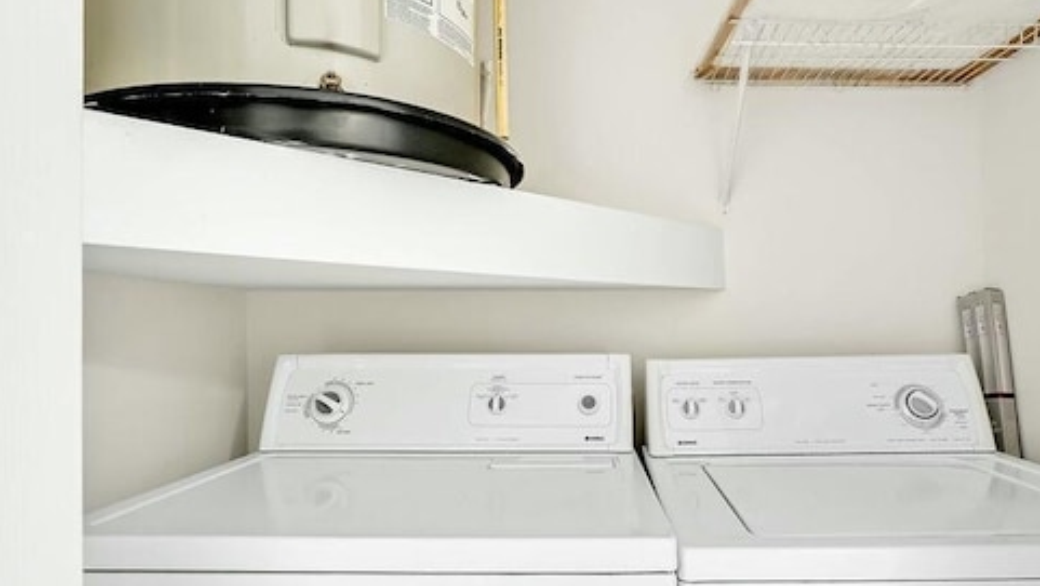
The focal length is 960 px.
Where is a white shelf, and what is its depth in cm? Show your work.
Pixel: (353, 221)
Edges: (85, 191), (721, 264)
Size in the image = sqrt((721 - 85)**2 + (264 - 191)**2) = 640 px
Physical size ~ 72.4 cm
Depth = focal length * physical size / size in the image = 960 * 72.4 / 640 = 108.6 cm
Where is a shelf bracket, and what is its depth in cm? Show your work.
Pixel: (736, 126)
Edges: (725, 212), (749, 40)
Size in the image = sqrt((749 - 725)**2 + (212 - 40)**2) = 174 px
Physical size ~ 31.8 cm
Depth = focal length * physical size / size in the image = 960 * 31.8 / 174 = 175.4 cm
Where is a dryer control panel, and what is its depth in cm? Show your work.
Pixel: (450, 403)
Edges: (269, 403), (628, 403)
Size in the image = 628 - 269 = 359 px
Physical size ~ 62.9 cm
Depth = focal length * physical size / size in the image = 960 * 62.9 / 359 = 168.2 cm
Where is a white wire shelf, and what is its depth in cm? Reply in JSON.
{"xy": [904, 11], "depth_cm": 149.2}
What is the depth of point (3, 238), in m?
0.740
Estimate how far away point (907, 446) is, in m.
1.622
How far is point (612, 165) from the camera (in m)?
1.869
